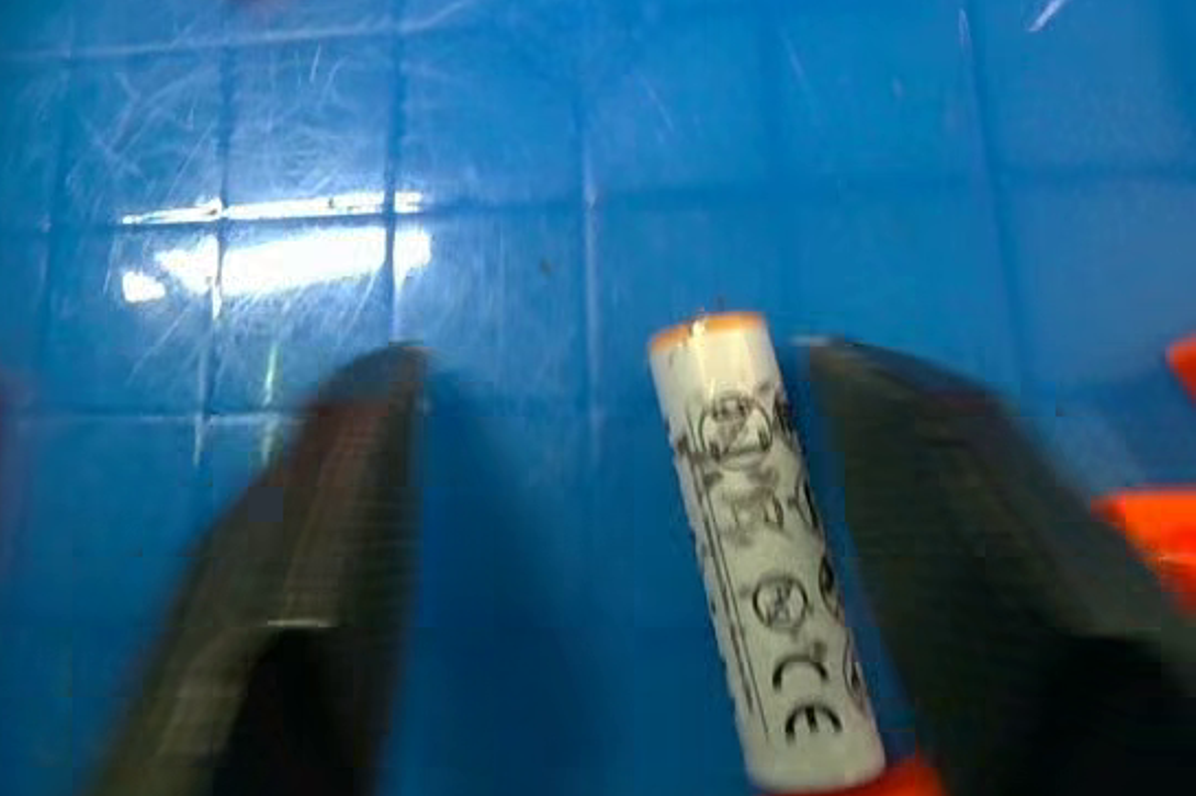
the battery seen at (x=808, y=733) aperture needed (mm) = 13
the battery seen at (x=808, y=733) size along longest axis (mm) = 49
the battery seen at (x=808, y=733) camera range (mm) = 87
